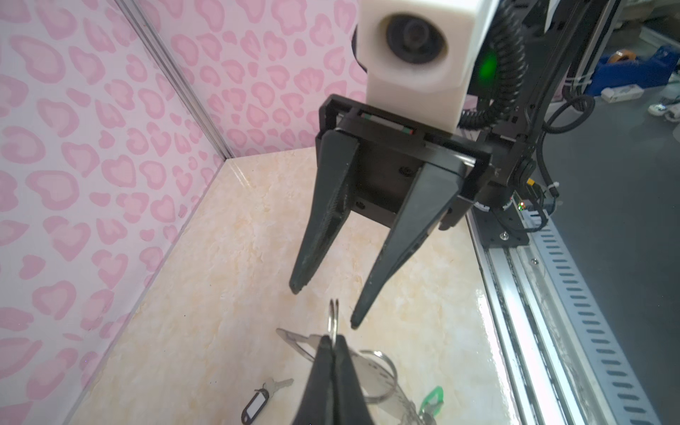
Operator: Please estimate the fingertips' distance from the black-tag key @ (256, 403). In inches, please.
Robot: From the fingertips, the distance to the black-tag key @ (256, 403) comes to 14.3 inches.
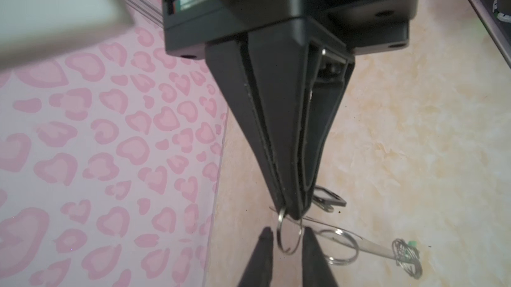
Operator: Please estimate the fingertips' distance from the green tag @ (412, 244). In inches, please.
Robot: From the fingertips, the distance to the green tag @ (412, 244) comes to 12.5 inches.
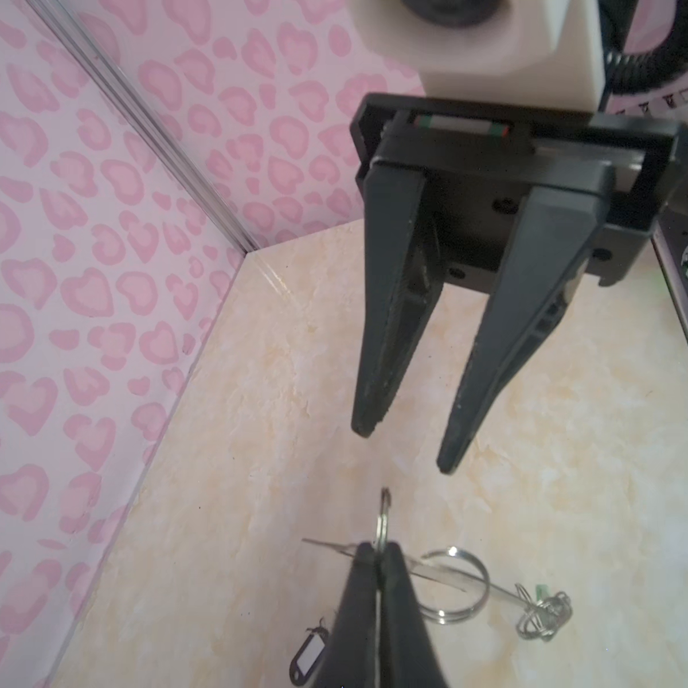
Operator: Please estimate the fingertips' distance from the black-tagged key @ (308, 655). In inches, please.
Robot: From the fingertips, the distance to the black-tagged key @ (308, 655) comes to 13.6 inches.
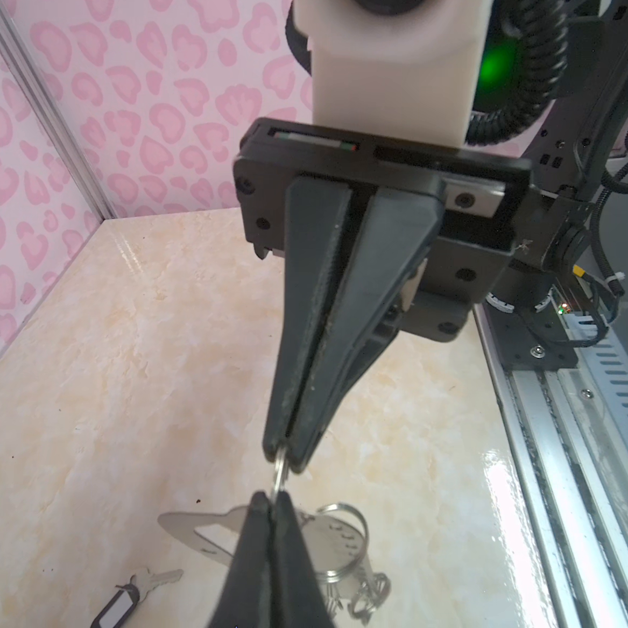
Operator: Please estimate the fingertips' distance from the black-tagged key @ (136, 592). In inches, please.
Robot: From the fingertips, the distance to the black-tagged key @ (136, 592) comes to 12.8 inches.
